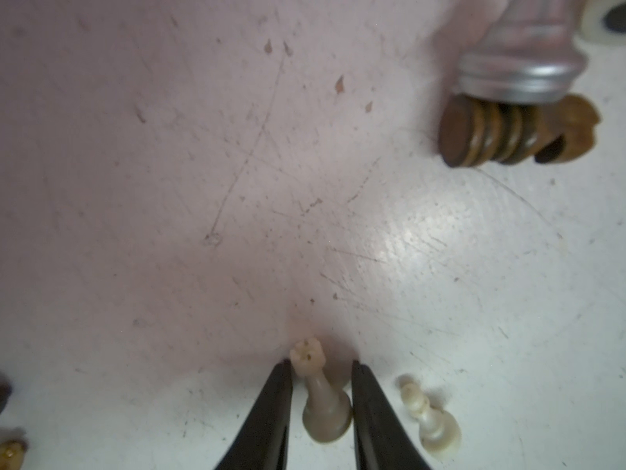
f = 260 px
Question: distance from camera to the spot at (474, 142)? [m] Number only.
Answer: 0.061

Question: Could you estimate how far the spot at (616, 127) is from the camera? [m] Number only.
Answer: 0.075

Question: What is the depth value of the spot at (46, 449)? [m] Number only.
Answer: 0.102

Question: Which is more close to camera, the spot at (482, 284) or the spot at (18, 84)?
Answer: spot at (18, 84)

Question: What's the 3D distance the spot at (474, 142) to the spot at (89, 230)? [m] Number only.
Answer: 0.106

